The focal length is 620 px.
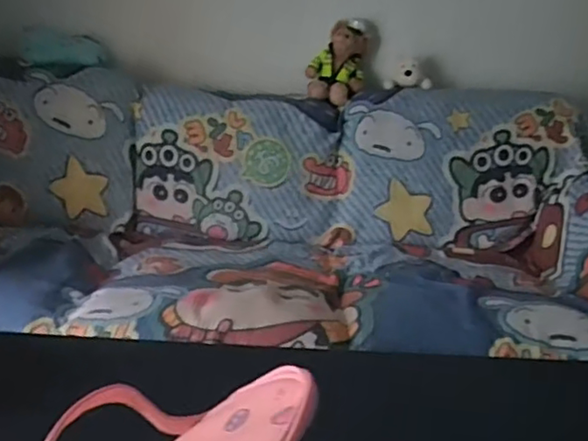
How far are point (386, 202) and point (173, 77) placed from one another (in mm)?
879

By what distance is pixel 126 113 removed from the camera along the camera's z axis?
1.691 meters

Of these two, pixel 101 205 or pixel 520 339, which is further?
pixel 101 205

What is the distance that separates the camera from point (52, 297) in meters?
1.337

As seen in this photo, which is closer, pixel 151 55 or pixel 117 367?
pixel 117 367

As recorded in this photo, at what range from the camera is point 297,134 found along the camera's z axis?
5.501 feet

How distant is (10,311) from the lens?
125.9cm

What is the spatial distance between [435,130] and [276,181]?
45.8 cm

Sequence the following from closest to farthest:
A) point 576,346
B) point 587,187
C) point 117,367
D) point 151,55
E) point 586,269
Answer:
point 117,367 → point 576,346 → point 586,269 → point 587,187 → point 151,55

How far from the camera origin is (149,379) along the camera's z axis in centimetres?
77.1

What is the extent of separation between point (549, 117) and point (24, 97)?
1422 millimetres

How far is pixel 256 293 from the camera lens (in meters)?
1.373

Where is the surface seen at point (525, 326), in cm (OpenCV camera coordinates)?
(48.7, 22.4, 129.7)

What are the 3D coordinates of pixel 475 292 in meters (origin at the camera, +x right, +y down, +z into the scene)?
(0.422, 0.168, 1.433)

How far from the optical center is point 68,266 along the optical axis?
145.4cm

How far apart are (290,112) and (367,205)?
1.088 ft

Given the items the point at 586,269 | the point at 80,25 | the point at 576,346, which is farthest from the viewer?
the point at 80,25

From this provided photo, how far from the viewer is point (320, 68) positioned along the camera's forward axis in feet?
5.843

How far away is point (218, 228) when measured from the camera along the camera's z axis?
5.601ft

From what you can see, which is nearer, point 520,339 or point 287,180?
point 520,339

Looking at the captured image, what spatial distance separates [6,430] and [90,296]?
70.5 centimetres

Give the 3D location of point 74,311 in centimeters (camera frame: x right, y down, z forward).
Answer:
(-46.2, 19.3, 130.1)

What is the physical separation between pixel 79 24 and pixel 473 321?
4.575 feet
